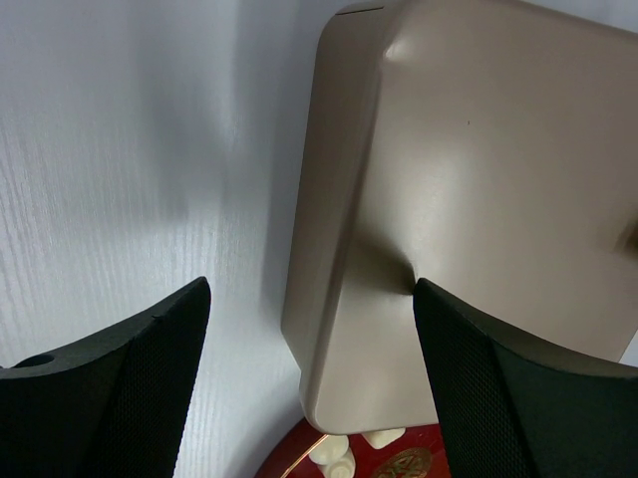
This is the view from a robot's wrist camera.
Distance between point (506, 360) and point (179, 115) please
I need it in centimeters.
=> Approx. 14.3 cm
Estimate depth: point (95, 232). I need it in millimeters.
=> Approx. 162 mm
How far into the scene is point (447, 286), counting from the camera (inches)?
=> Approx. 6.3 in
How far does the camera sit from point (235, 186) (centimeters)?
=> Approx. 17.7 cm
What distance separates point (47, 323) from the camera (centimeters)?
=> Approx. 16.9 cm
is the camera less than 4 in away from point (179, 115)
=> No
